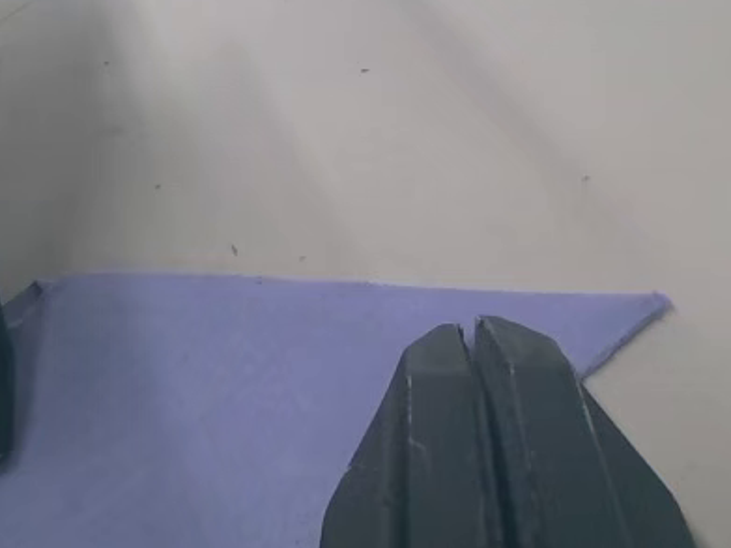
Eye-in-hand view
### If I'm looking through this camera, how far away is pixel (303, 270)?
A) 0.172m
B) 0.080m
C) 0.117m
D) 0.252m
C) 0.117m

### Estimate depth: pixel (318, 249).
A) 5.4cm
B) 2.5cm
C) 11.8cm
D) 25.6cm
C) 11.8cm

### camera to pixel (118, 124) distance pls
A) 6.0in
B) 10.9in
A) 6.0in

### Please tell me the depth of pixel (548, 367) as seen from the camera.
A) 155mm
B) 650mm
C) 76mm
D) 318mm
C) 76mm

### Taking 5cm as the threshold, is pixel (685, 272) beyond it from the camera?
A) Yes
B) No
A) Yes

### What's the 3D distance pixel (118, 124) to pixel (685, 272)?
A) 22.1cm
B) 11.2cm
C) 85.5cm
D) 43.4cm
B) 11.2cm

